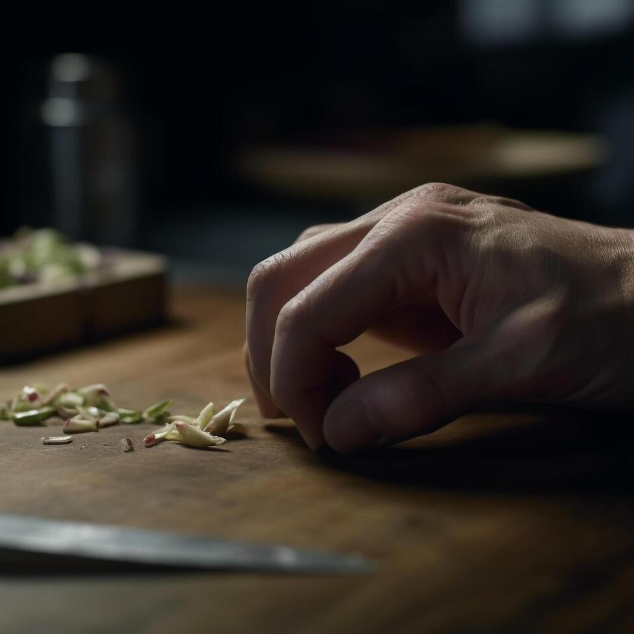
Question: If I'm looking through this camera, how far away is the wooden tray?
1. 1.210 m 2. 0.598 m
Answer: 2

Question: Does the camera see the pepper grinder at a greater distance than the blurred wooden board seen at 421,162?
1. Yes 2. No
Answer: 2

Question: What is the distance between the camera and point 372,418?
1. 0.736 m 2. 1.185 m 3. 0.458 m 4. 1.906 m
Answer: 3

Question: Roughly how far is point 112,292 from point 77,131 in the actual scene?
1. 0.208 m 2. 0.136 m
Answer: 2

